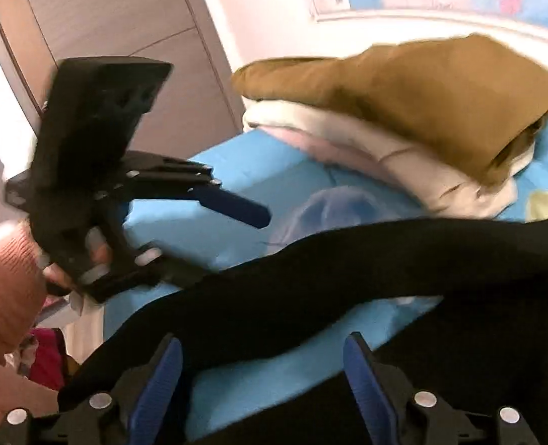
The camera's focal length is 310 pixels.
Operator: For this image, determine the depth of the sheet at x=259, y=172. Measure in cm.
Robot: 38.5
